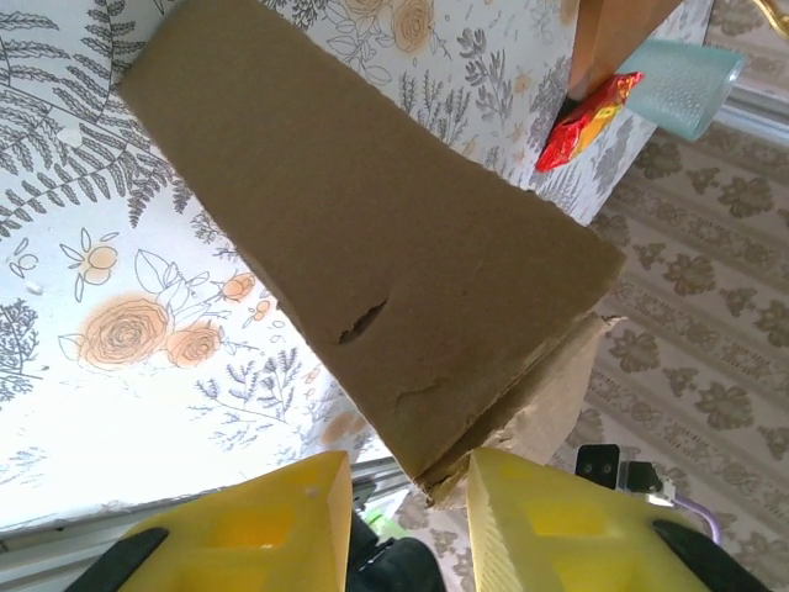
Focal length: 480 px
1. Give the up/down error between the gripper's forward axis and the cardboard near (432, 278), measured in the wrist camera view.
up: 3.4 centimeters
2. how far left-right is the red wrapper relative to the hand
right: 16.3 centimeters
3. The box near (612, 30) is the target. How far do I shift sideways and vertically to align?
right: 16.7 centimeters, up: 9.8 centimeters
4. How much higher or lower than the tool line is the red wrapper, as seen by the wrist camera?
up: 3.1 centimeters
